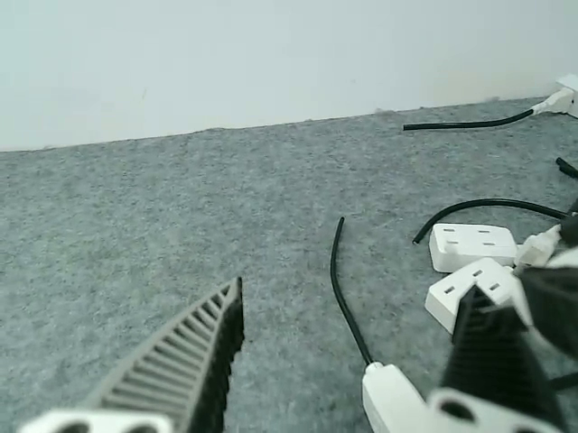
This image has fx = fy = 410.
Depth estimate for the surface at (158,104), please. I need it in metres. about 0.443 m
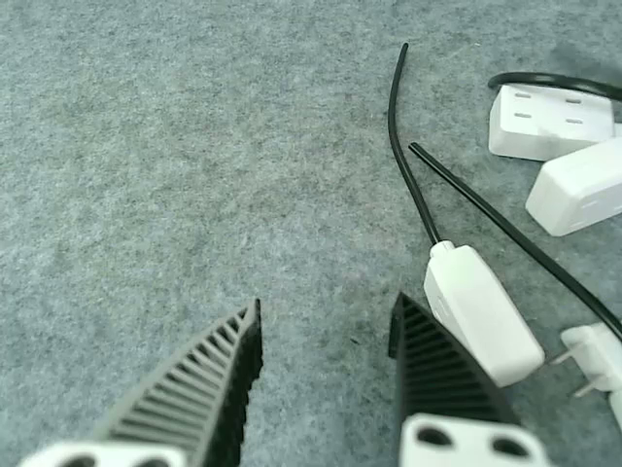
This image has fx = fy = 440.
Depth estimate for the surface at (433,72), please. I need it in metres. about 0.243 m
